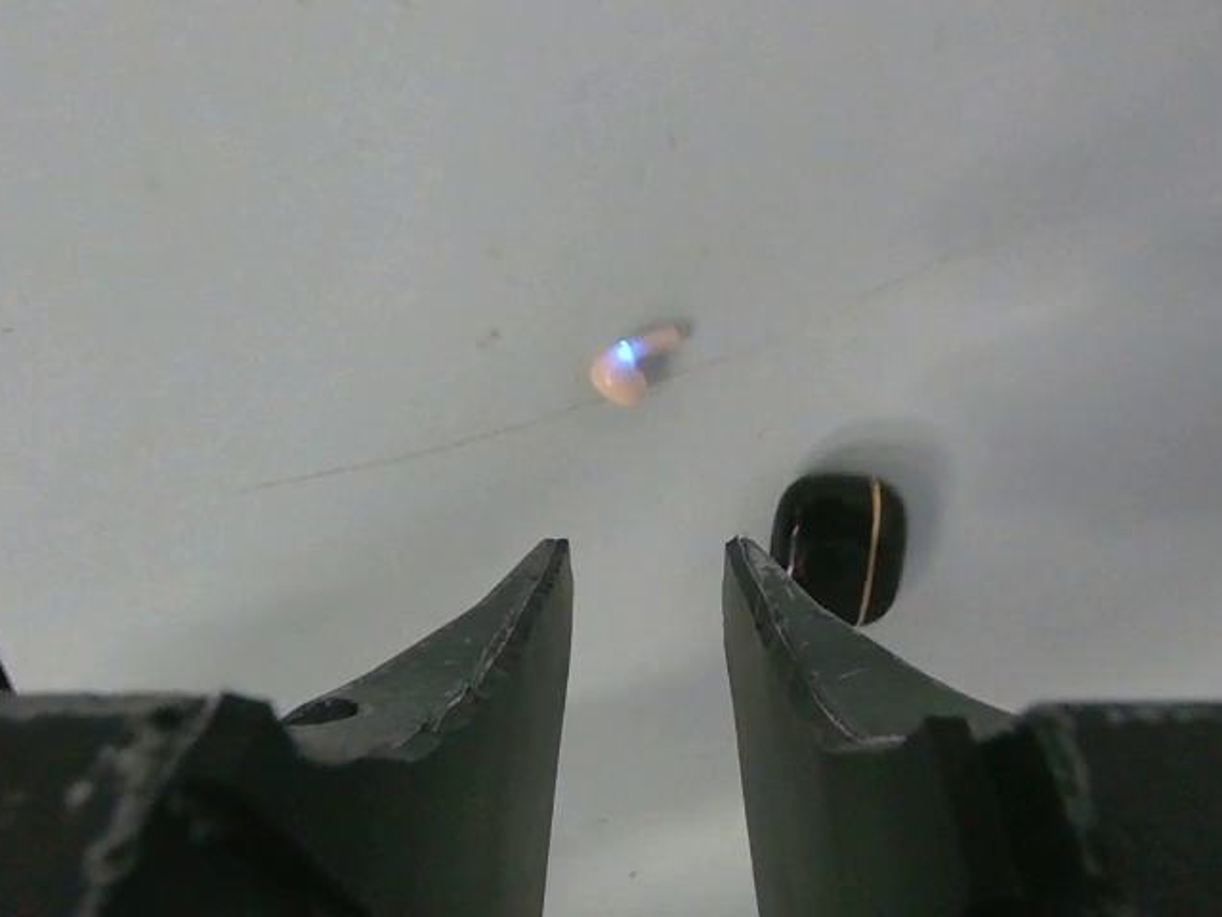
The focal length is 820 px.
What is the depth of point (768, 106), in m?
0.249
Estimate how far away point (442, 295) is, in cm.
25.3
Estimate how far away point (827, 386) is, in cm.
27.2
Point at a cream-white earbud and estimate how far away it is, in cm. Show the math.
Pixel: (617, 367)
Opposite edges: (602, 394), (671, 325)
Size in pixels = √((671 − 602)² + (394 − 325)²) = 98 px
True size ≈ 3.1 cm
Depth = focal length × true size / size in pixels = 820 × 3.1 / 98 = 25.9 cm
